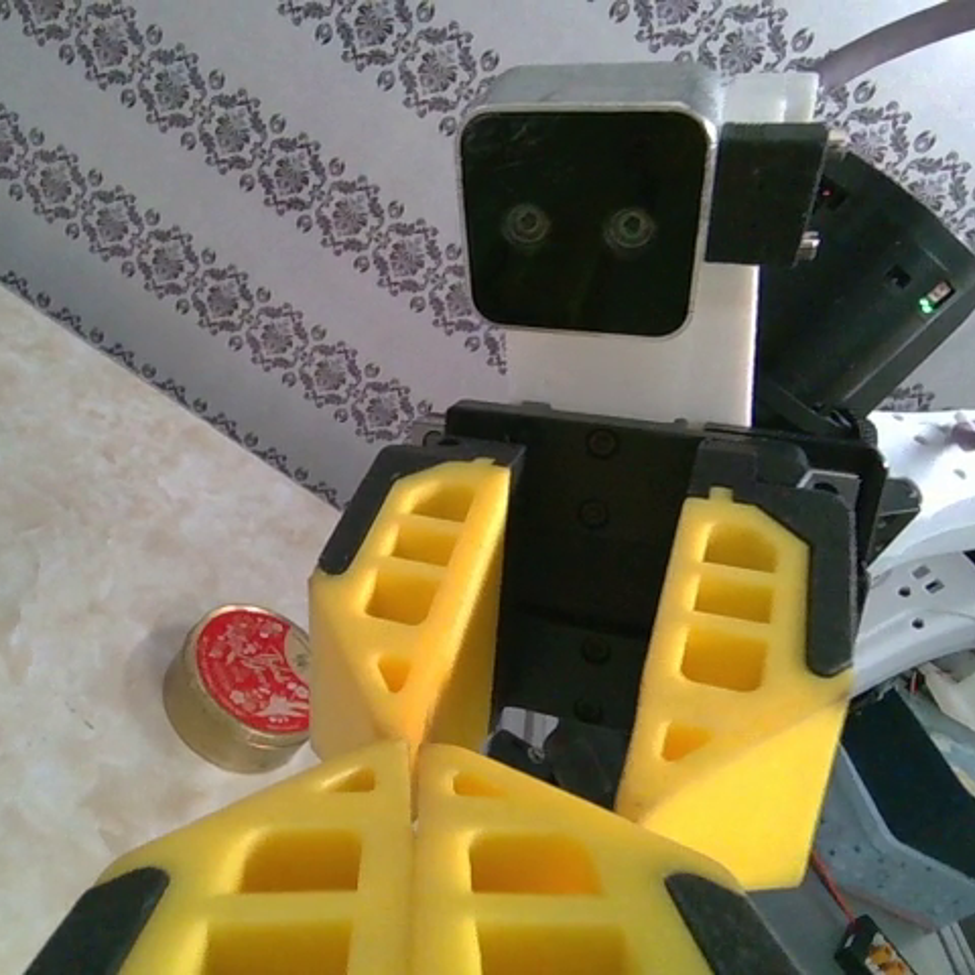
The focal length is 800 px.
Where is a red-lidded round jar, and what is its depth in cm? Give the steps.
Position in the image: (250, 689)
Edges: (236, 606), (236, 770)
Size in pixels = 770 - 606 = 164 px
Actual size ≈ 10.0 cm
Depth = focal length × actual size / size in pixels = 800 × 10.0 / 164 = 48.8 cm
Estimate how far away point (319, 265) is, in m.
0.70
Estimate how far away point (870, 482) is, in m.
0.16
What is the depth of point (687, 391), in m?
0.17
